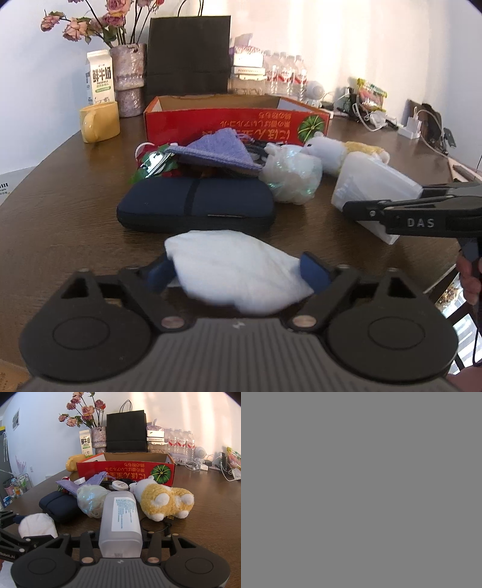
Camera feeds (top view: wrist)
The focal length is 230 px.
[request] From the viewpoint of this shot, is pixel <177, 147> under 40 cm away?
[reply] yes
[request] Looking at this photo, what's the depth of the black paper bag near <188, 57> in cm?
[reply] 57.5 cm
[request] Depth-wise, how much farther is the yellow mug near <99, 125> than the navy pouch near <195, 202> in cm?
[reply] 21.2 cm
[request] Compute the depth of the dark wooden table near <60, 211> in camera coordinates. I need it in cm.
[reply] 20.5 cm
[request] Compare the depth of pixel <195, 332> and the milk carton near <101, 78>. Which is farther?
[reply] the milk carton near <101, 78>
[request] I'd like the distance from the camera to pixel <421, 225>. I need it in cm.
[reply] 13.0 cm
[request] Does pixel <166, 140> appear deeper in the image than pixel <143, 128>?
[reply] no
